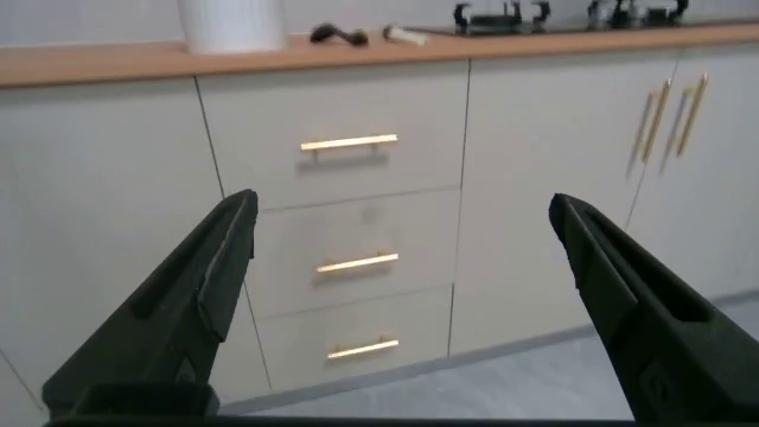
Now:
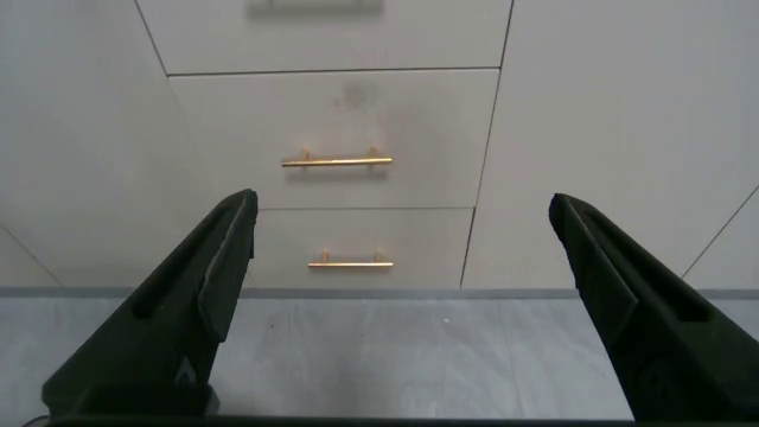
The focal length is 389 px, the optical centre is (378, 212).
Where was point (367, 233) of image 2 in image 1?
[373, 319]
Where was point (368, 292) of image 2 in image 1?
[371, 378]
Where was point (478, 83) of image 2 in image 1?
[450, 197]
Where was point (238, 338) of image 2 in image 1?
out of view
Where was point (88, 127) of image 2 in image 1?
[153, 264]
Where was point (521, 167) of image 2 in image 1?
[481, 248]
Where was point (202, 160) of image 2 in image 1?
[246, 279]
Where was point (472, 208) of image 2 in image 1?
[451, 284]
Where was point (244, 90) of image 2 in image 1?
[292, 220]
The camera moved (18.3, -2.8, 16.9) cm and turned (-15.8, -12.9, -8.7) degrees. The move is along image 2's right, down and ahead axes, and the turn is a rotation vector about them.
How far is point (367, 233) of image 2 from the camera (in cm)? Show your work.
In image 1: (373, 319)
Lens distortion: small
Corrected for the turn = (373, 319) rotated by (15.8, 12.9, 8.7) degrees = (453, 215)
Parallax in x = 453 − 367 = 86 px
Pixels from centre = 453 − 378 = 75 px
Depth = (focal length × move right − pixels from centre × move ahead) / parallax = (389 × 18.3 − 75 × 16.9) / 86 = (7118.7 − 1267.5) / 86 = 5851.2 / 86 = 68.0 cm
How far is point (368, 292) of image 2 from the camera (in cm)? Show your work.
In image 1: (371, 378)
Lens distortion: small
Corrected for the turn = (371, 378) rotated by (15.8, 12.9, 8.7) degrees = (441, 267)
Parallax in x = 441 − 368 = 73 px
Pixels from centre = 441 − 378 = 63 px
Depth = (focal length × move right − pixels from centre × move ahead) / parallax = (389 × 18.3 − 63 × 16.9) / 73 = (7118.7 − 1064.7) / 73 = 6054 / 73 = 82.9 cm
